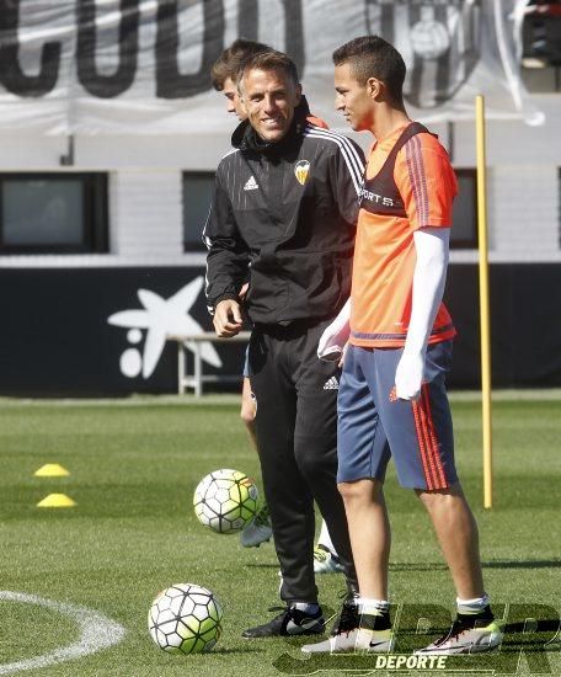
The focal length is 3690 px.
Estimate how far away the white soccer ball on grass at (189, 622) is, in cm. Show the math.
Endpoints: (147, 618), (222, 618)
Physical size ≈ 27.0 cm
Apparent size = 222 - 147 = 75 px
Distance = focal length × physical size / apparent size = 3690 × 27.0 / 75 = 1328.4 cm
